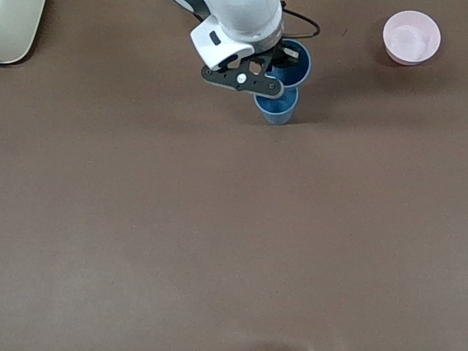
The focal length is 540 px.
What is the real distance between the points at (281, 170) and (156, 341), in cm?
38.9
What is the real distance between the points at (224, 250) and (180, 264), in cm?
8.7
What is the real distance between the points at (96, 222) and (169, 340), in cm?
26.5
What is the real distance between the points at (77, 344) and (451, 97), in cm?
86.6
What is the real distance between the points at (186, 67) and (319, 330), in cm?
59.4
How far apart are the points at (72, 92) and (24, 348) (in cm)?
50.1
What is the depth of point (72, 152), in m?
1.118
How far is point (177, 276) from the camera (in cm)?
102.4
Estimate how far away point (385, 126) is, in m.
1.118
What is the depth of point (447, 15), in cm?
120.9
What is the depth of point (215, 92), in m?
1.155
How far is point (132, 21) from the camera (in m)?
1.219
